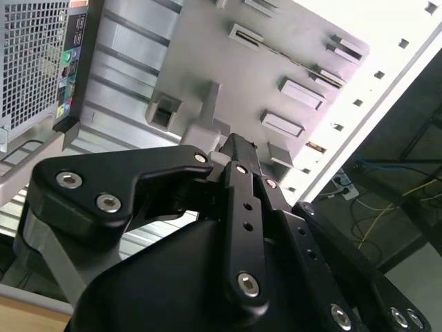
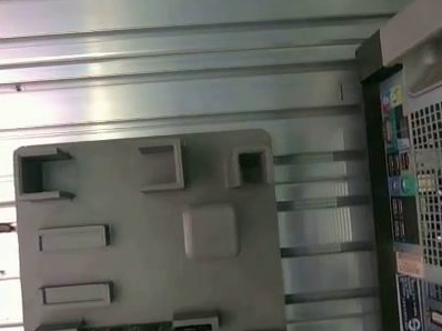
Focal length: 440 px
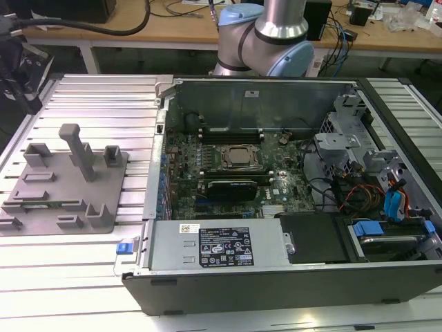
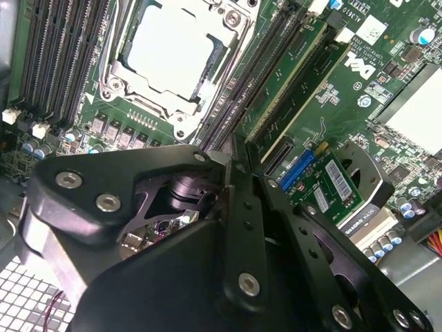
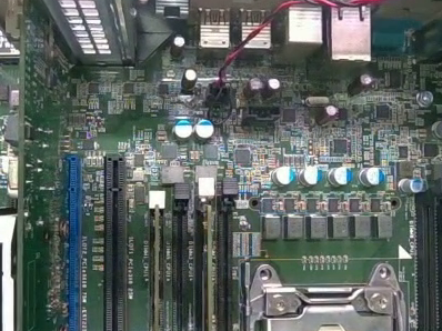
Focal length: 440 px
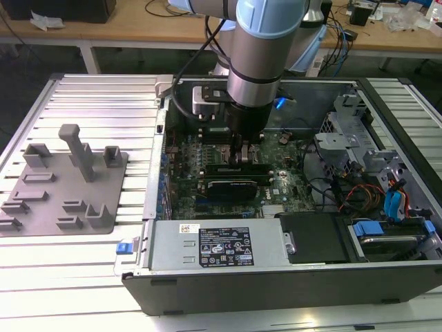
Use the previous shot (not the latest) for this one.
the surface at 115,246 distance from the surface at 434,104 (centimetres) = 17
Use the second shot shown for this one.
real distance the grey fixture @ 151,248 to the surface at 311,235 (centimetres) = 14
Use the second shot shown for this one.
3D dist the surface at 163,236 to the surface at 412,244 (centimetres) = 19
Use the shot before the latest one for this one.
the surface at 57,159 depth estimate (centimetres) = 16
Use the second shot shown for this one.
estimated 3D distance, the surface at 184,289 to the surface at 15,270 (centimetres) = 14
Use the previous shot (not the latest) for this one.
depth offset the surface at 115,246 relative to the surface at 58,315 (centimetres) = 3
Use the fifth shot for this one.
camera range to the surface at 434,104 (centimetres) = 22
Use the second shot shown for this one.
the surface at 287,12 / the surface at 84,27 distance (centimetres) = 18
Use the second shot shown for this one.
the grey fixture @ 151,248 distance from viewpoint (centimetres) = 36
